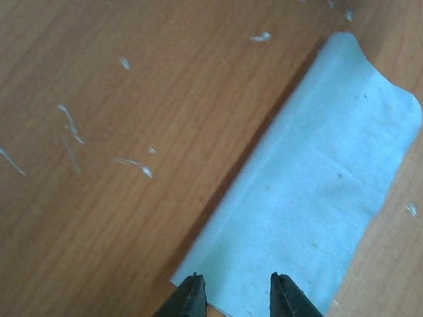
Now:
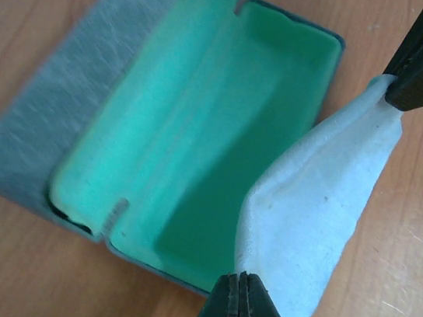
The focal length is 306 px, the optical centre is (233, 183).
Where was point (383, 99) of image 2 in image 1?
moved
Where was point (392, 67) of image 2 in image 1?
moved
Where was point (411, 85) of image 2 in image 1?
moved
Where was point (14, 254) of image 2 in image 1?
out of view
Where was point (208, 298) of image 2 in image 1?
on the gripper
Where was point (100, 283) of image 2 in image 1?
out of view
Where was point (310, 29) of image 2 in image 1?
out of view
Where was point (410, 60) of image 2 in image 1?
moved
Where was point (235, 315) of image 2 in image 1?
on the gripper
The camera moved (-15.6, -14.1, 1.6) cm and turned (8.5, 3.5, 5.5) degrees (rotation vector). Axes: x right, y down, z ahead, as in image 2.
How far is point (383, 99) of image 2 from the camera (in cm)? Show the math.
In image 1: it moved, so can't triangulate
Estimated depth ≈ 13.1 cm
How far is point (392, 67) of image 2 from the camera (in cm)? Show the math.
In image 1: it moved, so can't triangulate
Estimated depth ≈ 12.5 cm
